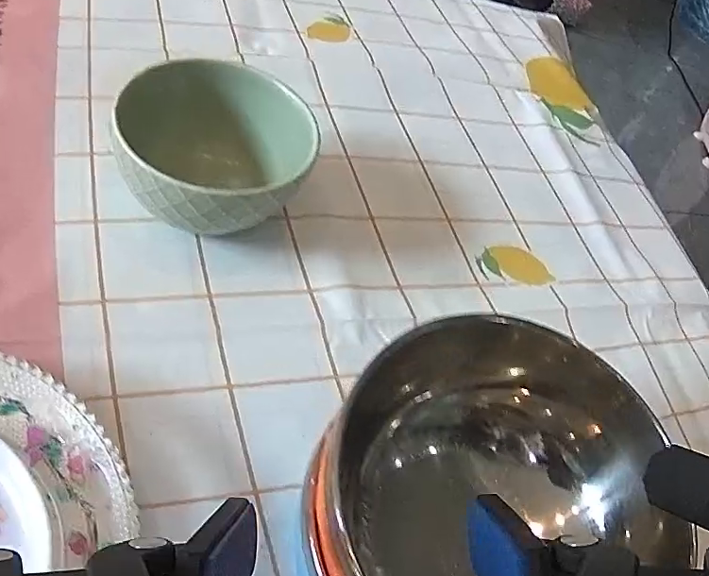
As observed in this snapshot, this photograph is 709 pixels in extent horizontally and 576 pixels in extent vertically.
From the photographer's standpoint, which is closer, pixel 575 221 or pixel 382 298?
pixel 382 298

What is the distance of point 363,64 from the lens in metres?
0.482

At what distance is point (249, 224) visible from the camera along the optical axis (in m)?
0.320

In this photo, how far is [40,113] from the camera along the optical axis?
0.354m

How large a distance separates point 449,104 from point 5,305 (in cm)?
33.1

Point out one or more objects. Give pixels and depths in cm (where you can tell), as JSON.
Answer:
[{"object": "patterned glass plate", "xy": [69, 442]}, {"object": "green bowl", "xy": [215, 144], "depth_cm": 35.4}, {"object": "orange-rimmed bowl", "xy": [326, 546]}, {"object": "steel bowl", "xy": [503, 461]}]

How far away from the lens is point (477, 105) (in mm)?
500

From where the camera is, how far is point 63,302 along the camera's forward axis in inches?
11.43

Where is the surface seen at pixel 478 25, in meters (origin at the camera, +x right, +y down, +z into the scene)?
(0.108, -0.234, 0.590)

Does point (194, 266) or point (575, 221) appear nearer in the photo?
point (194, 266)

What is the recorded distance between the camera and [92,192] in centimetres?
33.3

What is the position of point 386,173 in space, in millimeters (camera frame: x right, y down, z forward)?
(19, -68, 416)

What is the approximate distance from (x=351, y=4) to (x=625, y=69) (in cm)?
137.6

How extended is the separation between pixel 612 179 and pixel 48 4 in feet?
1.386

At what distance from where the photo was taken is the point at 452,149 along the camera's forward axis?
45.3 centimetres

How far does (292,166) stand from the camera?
34.4 cm

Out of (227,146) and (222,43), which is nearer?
(227,146)

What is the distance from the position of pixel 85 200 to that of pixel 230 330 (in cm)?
10.1
